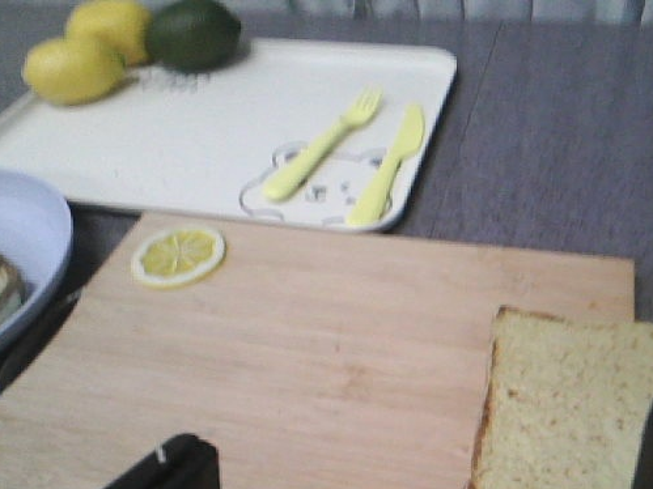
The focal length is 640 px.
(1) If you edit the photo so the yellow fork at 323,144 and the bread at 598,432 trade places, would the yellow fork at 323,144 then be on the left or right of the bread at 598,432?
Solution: right
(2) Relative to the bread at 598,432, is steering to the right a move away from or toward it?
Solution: toward
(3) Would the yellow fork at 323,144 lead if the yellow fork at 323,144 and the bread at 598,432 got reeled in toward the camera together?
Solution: no
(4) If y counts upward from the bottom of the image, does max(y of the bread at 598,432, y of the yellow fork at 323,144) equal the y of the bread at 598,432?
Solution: no
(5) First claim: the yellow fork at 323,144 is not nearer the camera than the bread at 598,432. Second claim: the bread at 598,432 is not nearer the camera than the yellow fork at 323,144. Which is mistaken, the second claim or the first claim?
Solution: the second claim
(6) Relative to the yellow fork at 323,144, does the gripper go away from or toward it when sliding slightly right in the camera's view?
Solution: away from
